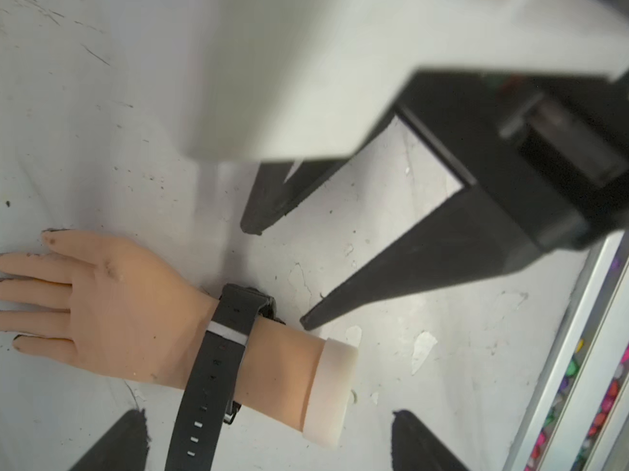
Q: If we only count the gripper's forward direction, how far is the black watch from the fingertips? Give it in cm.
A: 4.1 centimeters.
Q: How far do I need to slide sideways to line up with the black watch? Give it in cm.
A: Left by 2.9 centimeters.
